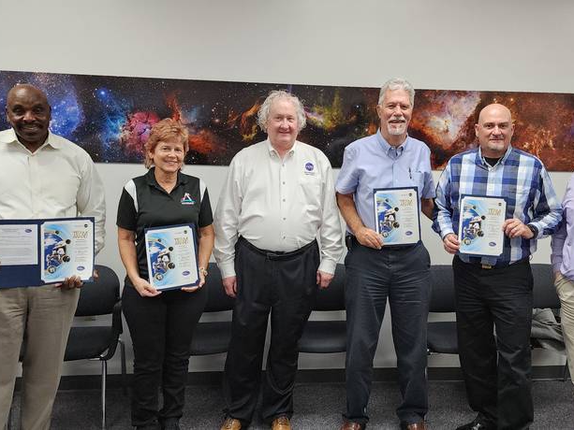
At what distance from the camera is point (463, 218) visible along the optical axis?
260 cm

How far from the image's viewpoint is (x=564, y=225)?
260 centimetres

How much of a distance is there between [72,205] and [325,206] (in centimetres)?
130

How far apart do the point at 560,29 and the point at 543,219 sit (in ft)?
6.31

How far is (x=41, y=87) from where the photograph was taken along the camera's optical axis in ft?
12.0

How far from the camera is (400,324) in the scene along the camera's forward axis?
9.43 ft

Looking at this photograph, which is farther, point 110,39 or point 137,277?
point 110,39

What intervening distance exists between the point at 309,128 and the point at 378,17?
3.09 ft

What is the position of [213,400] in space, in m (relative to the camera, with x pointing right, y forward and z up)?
(-0.49, 3.61, -1.26)

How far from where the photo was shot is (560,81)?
373cm

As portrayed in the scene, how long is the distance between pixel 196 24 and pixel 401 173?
186cm

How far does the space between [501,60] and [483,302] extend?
6.45 feet

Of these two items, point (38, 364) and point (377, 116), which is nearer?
point (38, 364)

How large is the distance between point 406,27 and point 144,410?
300 cm

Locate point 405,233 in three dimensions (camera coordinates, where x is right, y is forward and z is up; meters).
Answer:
(0.63, 2.72, -0.10)

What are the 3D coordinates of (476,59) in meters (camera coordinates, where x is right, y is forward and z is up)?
(1.39, 3.72, 1.15)

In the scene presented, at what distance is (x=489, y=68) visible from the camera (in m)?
3.72

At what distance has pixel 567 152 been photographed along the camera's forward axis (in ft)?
12.3

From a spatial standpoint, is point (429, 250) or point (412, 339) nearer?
point (412, 339)

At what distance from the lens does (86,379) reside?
3.84 metres

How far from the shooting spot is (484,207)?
2.56 m
